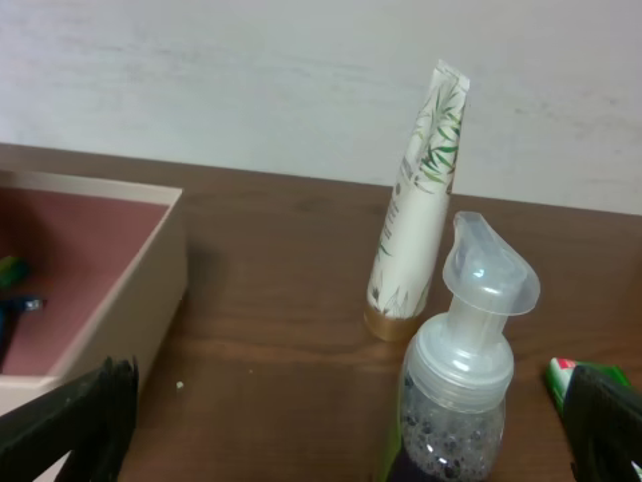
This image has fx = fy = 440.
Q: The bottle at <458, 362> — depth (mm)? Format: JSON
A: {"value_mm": 166}
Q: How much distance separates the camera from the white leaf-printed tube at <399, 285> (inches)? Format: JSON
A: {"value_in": 12.9}
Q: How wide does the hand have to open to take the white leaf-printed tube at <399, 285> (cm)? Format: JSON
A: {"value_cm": 3.9}
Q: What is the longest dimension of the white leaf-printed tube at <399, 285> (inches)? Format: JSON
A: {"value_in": 8.1}
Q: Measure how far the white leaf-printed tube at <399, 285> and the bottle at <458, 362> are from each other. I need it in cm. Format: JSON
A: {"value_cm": 16.1}
